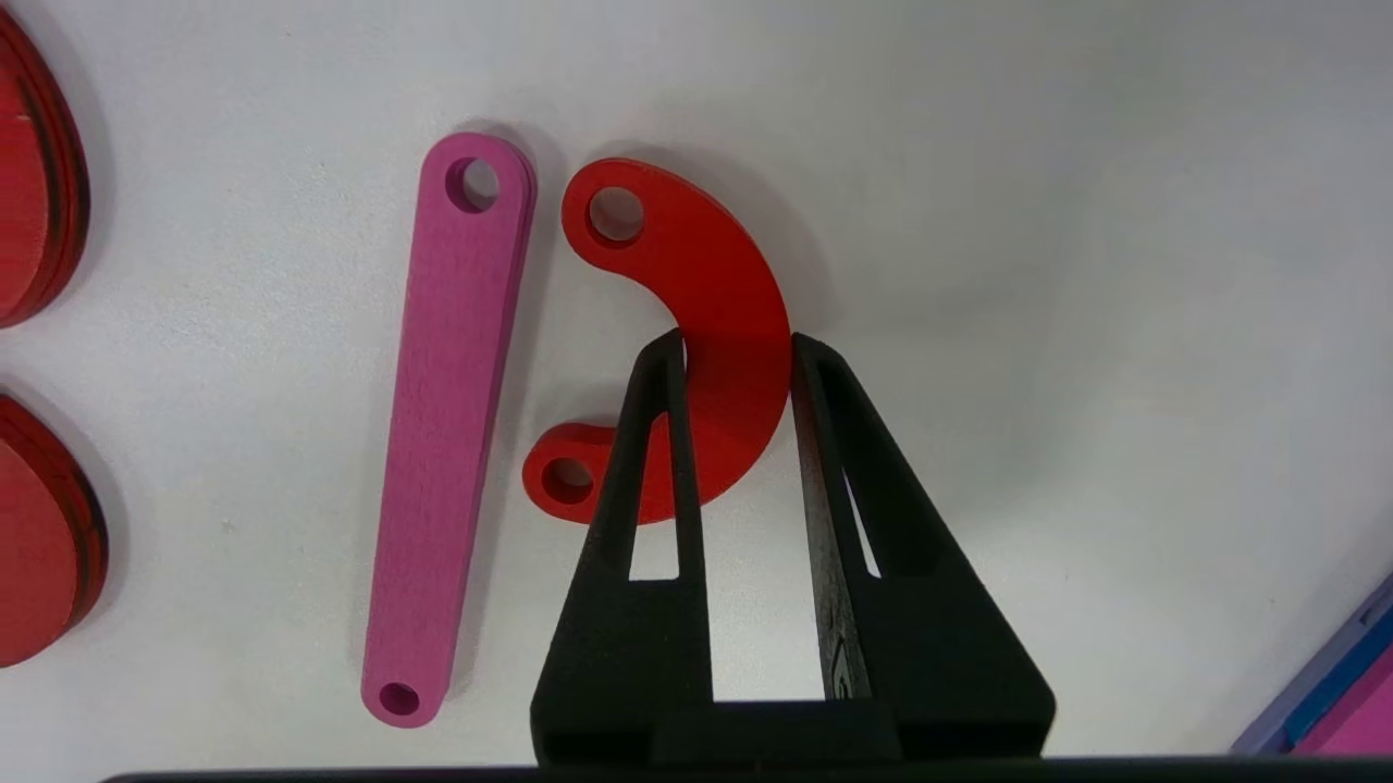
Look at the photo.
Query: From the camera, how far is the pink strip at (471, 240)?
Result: 12.1 centimetres.
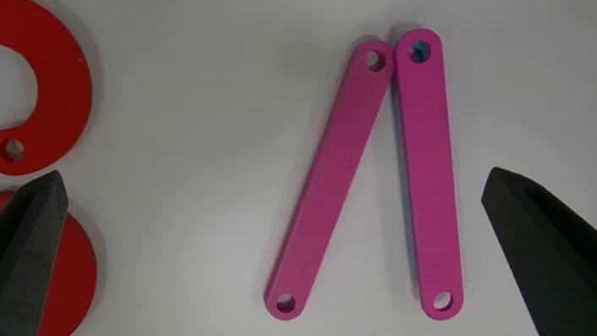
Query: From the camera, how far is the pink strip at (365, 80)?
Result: 22.9 centimetres.
